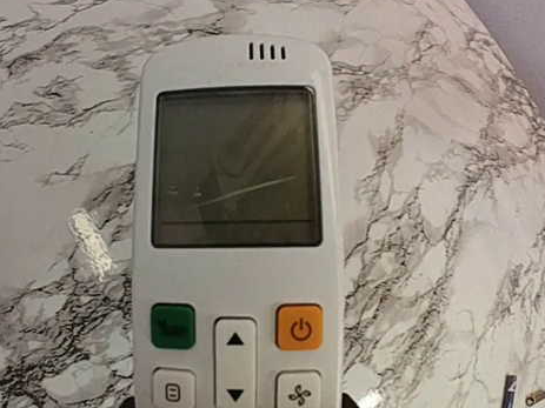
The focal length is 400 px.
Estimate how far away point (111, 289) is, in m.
0.225
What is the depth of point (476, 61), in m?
0.464
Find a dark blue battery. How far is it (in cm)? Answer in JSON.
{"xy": [511, 380], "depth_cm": 31.0}
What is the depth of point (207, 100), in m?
0.087
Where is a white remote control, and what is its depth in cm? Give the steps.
Location: (239, 303)
Edges: (133, 259), (341, 259)
Size in pixels = 341 - 133 = 208 px
Physical size: about 4.4 cm
Depth = focal length * physical size / size in pixels = 400 * 4.4 / 208 = 8.5 cm
